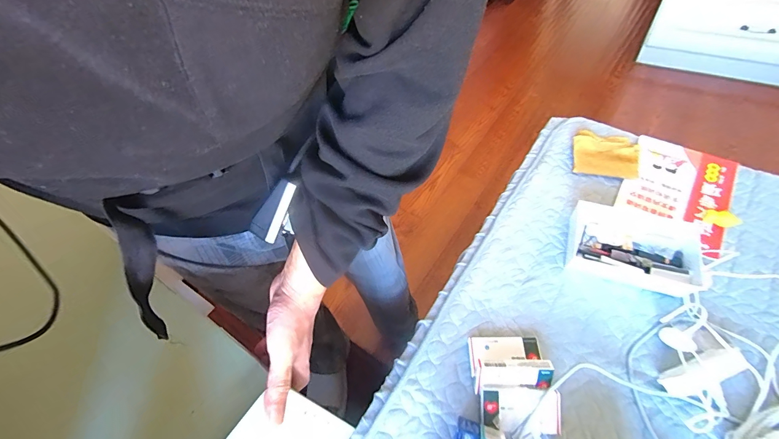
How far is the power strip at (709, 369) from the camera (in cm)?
57.2
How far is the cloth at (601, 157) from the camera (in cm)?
87.4
